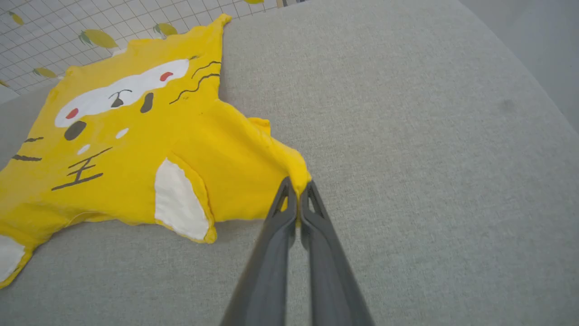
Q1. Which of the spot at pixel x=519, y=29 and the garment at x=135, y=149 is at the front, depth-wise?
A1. garment at x=135, y=149

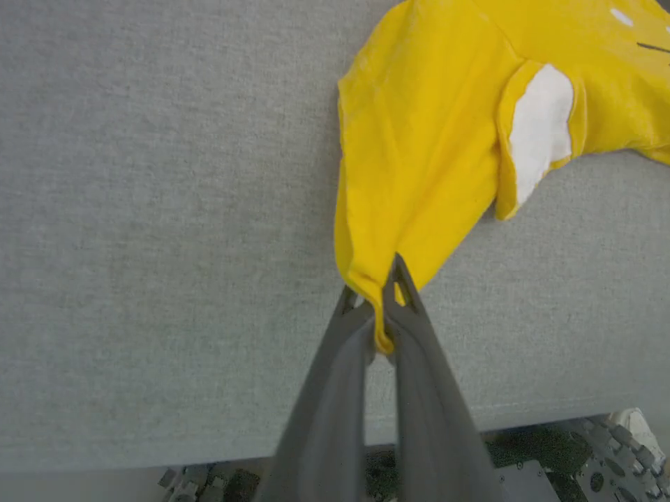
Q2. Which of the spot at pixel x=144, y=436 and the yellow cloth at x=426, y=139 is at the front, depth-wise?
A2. yellow cloth at x=426, y=139

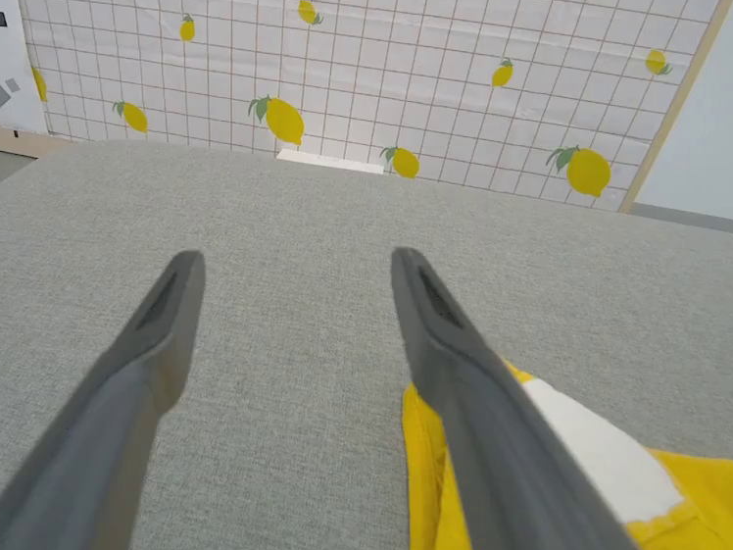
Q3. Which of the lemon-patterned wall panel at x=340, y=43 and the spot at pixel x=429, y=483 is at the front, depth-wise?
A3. spot at pixel x=429, y=483

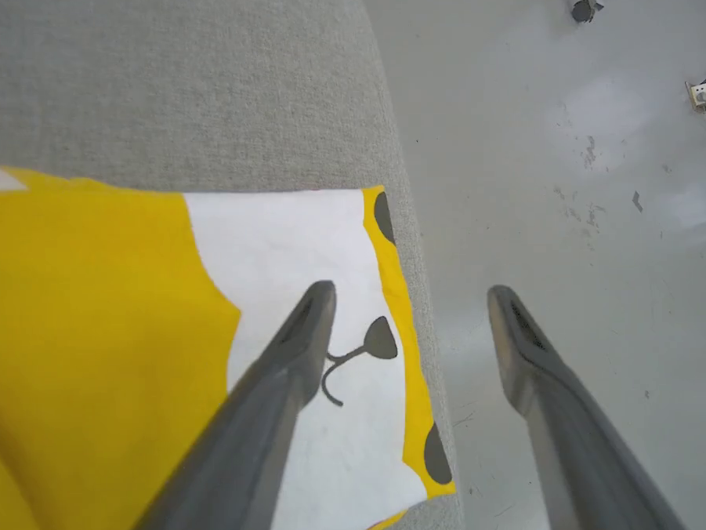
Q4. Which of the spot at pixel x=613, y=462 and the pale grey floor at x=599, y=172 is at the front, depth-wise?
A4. spot at pixel x=613, y=462

